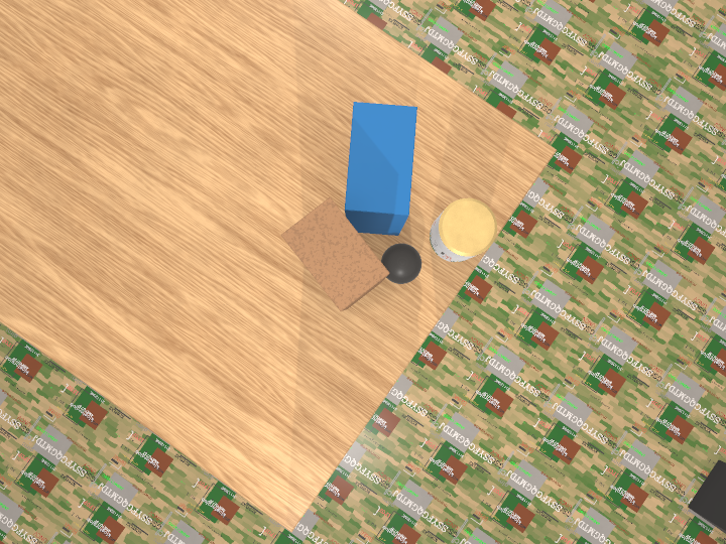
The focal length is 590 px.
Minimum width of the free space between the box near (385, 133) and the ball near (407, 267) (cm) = 1.4
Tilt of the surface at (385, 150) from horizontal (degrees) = 0
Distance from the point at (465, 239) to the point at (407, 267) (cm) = 9.3
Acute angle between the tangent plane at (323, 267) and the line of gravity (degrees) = 90
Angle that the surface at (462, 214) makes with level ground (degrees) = 0
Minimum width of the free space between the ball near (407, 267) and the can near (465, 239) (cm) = 2.4
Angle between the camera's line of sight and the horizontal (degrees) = 87
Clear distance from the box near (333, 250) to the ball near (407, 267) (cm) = 0.7
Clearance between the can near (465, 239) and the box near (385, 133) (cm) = 4.4
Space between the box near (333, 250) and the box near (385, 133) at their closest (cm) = 0.7
